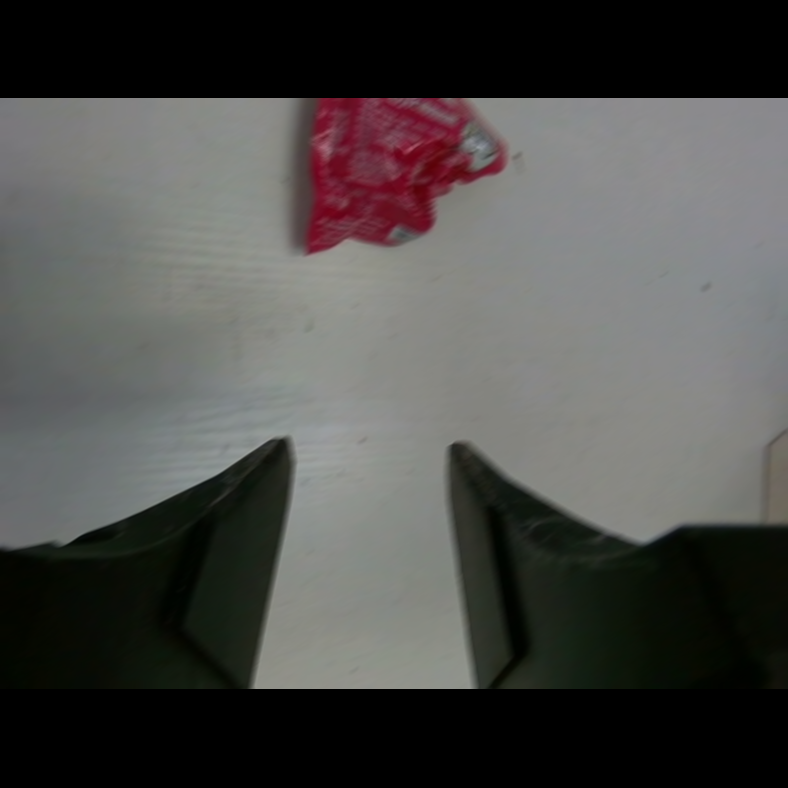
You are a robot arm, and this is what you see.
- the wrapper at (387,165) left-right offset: right 0.006 meters
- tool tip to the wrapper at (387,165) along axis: 0.107 meters
